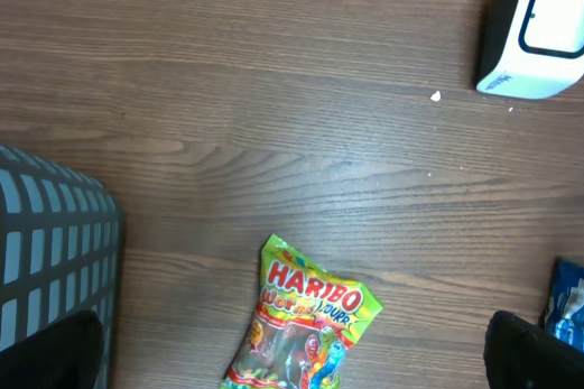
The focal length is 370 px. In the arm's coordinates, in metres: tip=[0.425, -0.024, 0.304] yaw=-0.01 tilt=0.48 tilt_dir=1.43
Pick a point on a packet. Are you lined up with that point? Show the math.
Packet: pixel (317, 308)
Spot straight below the gripper: (269, 238)
Offset right in the image ≈ 0.051 m
Offset up in the image ≈ -0.069 m
Image right, in the arm's axes = (cos(yaw), sin(yaw)) = (cos(-0.01), sin(-0.01)) = (1.000, -0.010)
Image up, in the arm's axes = (-sin(yaw), cos(yaw)) = (0.010, 1.000)
Move = offset right × image right + offset up × image up = 0.051 × (1.000, -0.010) + (-0.069) × (0.010, 1.000) = (0.050, -0.070) m
Goal = tip + move = (0.425, -0.024) + (0.050, -0.070) = (0.475, -0.094) m
Distance to move = √(0.050² + (-0.070)²) = 0.086 m
Lined up (within 0.02 m)? 0.086 ≥ 0.02, so no
